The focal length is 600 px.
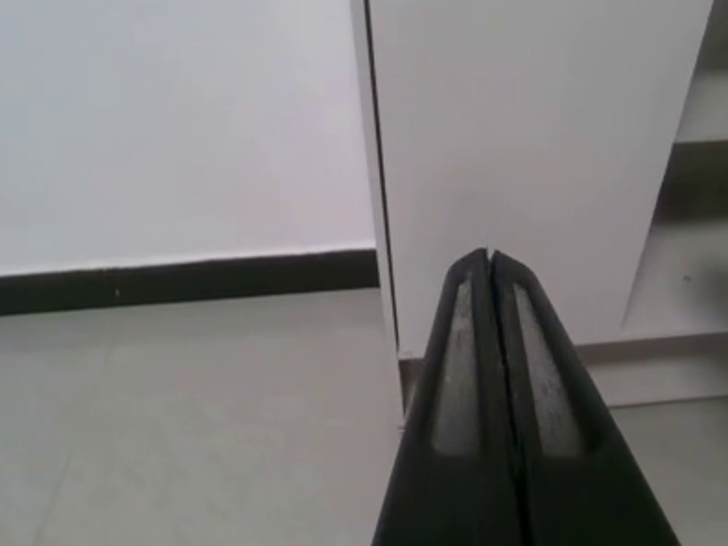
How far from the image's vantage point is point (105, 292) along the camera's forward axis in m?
0.971

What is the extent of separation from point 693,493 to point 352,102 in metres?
0.664

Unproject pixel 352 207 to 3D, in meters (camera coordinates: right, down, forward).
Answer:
(-0.014, -0.095, 0.897)

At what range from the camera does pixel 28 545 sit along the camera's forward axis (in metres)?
0.748

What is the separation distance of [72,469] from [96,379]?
138 millimetres

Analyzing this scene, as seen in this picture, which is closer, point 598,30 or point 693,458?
point 598,30

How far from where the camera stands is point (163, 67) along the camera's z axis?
77.1 cm

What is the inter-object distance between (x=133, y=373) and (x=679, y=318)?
29.77 inches

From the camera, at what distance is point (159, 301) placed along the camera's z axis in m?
0.982

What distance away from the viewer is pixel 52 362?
93.4 cm

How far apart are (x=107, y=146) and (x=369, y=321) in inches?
16.78

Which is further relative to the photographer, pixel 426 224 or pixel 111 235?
pixel 111 235

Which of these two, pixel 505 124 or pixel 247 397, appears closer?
pixel 505 124

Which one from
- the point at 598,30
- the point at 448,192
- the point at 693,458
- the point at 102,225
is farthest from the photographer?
the point at 102,225

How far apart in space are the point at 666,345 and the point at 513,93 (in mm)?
513

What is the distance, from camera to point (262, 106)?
79.9 centimetres

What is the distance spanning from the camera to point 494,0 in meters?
0.437

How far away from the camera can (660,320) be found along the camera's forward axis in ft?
2.325

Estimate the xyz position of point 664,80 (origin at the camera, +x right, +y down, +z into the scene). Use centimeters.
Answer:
(25.0, -16.1, 47.6)

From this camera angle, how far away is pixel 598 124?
504 millimetres

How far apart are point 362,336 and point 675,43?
0.590m

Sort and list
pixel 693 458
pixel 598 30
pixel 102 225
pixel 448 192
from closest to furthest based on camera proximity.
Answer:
pixel 598 30 < pixel 448 192 < pixel 693 458 < pixel 102 225

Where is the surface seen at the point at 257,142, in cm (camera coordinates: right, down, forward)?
(-14.0, -17.3, 83.2)
